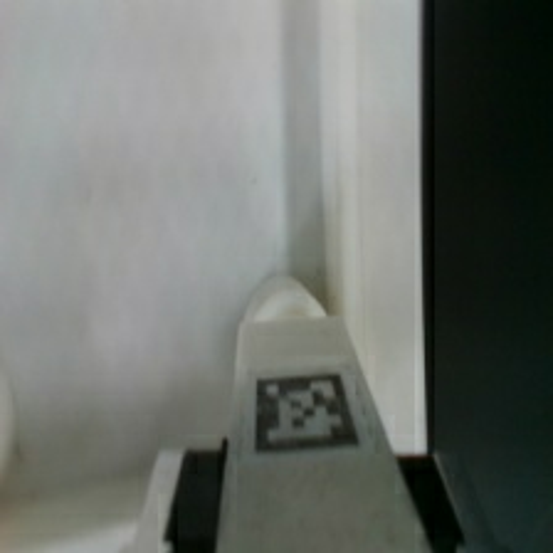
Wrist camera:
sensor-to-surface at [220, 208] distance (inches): 6
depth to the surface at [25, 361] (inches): 5
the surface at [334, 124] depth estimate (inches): 6
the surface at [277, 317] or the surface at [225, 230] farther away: surface at [225, 230]
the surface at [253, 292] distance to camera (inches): 6
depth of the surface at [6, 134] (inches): 5
